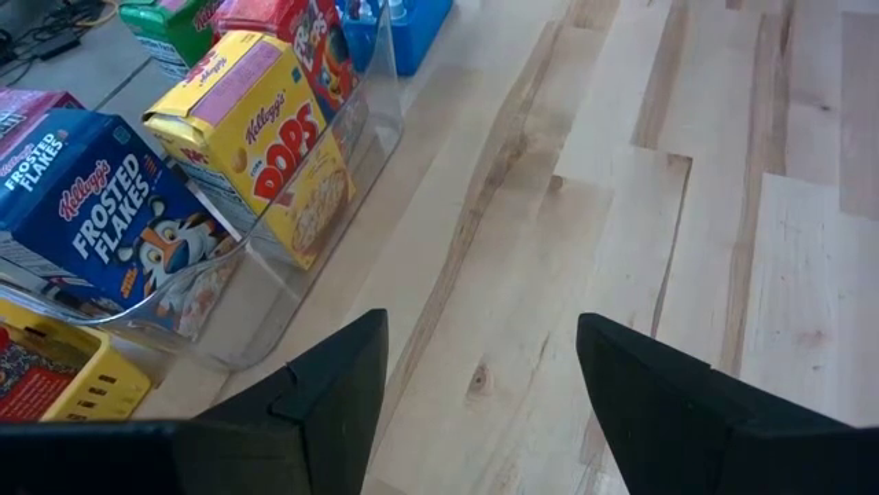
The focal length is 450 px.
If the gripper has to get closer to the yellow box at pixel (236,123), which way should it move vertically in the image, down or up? Up
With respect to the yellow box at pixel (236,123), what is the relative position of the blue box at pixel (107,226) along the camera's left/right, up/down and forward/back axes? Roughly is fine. 0.07 m left, 0.05 m down, 0.01 m forward
